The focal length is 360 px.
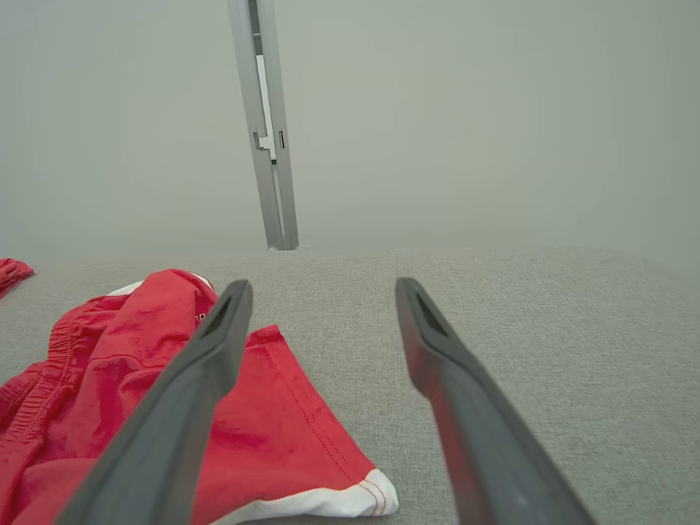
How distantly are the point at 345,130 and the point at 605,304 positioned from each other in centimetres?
52.8

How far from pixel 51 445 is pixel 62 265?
39.3 cm

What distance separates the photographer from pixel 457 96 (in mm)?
690

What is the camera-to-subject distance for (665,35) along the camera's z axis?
2.094 ft

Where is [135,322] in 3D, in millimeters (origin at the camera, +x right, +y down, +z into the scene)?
(-162, 46, 258)

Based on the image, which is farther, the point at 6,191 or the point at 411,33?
the point at 6,191

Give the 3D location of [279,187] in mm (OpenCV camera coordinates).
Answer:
(-153, -165, 782)

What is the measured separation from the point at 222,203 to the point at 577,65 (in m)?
0.733

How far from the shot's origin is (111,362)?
23.2 centimetres

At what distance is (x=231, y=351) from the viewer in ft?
0.281

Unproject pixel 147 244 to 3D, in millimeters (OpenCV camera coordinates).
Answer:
(-504, -44, 854)

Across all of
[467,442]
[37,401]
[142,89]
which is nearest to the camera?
[467,442]

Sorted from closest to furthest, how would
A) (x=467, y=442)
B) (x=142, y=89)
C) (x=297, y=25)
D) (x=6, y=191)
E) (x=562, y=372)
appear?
(x=467, y=442) < (x=562, y=372) < (x=297, y=25) < (x=142, y=89) < (x=6, y=191)

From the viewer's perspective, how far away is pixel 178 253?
0.860 meters

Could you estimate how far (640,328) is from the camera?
1.127ft

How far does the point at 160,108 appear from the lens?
0.714 metres

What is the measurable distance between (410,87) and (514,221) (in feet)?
1.145

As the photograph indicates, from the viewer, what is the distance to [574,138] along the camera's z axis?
0.716 m

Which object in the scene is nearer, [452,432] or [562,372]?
[452,432]

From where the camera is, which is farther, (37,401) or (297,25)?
(297,25)

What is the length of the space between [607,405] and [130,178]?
2.967 feet

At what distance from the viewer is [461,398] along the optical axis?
0.239 ft

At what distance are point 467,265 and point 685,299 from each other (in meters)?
0.211
